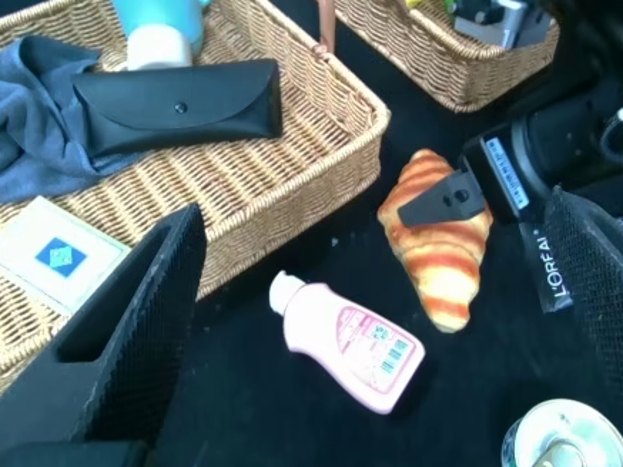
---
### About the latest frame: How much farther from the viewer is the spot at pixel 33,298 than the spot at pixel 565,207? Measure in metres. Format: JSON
{"result_m": 0.24}

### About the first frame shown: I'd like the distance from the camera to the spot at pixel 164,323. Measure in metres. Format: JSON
{"result_m": 0.10}

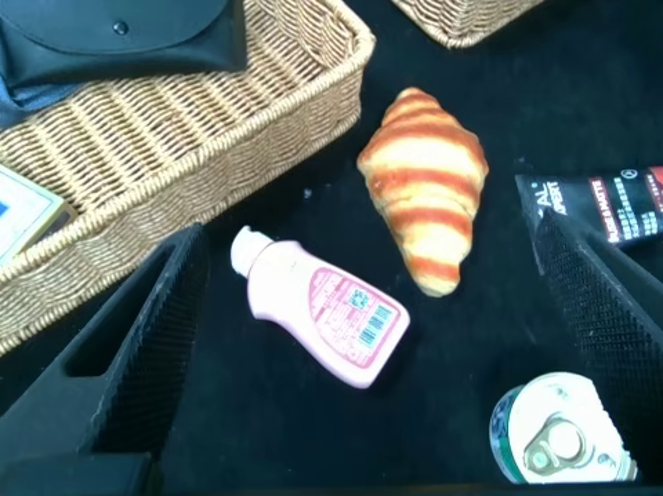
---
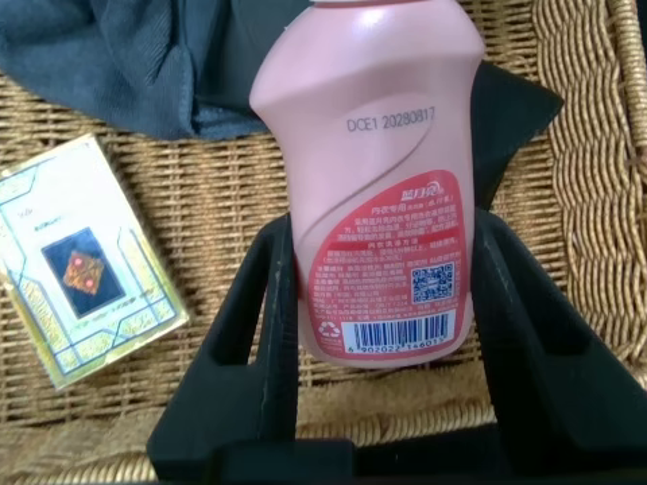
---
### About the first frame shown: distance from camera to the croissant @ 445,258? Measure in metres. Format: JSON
{"result_m": 0.32}

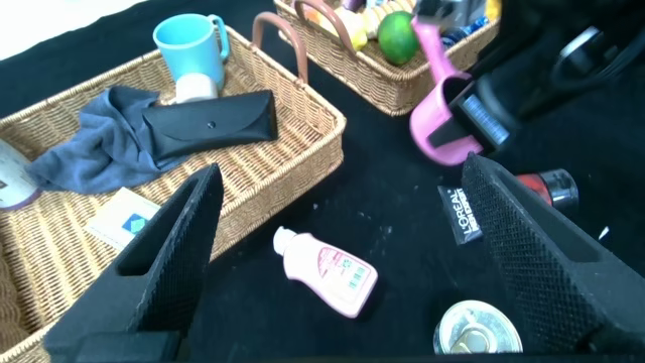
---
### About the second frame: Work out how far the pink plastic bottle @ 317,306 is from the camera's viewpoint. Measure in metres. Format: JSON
{"result_m": 0.25}

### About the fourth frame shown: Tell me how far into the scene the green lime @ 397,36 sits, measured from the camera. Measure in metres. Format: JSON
{"result_m": 0.48}

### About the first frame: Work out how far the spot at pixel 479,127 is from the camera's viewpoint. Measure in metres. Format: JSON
{"result_m": 0.42}

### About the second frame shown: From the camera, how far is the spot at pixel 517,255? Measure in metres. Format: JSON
{"result_m": 0.30}

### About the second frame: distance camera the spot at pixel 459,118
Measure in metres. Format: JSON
{"result_m": 0.34}

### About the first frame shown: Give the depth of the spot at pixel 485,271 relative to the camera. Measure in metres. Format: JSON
{"result_m": 0.35}

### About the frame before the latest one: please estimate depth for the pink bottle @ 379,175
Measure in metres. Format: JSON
{"result_m": 0.09}

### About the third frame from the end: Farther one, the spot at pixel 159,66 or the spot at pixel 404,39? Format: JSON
{"result": "spot at pixel 404,39"}

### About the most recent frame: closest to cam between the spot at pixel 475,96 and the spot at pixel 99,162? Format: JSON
{"result": "spot at pixel 475,96"}

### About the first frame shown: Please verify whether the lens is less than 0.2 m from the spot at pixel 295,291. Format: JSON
{"result": false}

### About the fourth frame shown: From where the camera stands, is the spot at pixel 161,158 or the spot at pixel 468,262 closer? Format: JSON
{"result": "spot at pixel 468,262"}

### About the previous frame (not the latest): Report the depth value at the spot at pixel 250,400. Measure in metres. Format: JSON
{"result_m": 0.07}

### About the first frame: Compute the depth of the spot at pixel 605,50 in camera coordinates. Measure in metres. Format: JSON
{"result_m": 0.19}

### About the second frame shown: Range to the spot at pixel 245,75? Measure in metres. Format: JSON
{"result_m": 0.34}

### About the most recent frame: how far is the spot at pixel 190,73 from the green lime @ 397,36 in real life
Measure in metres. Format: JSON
{"result_m": 0.31}

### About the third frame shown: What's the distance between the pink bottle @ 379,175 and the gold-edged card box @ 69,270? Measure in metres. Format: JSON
{"result_m": 0.16}

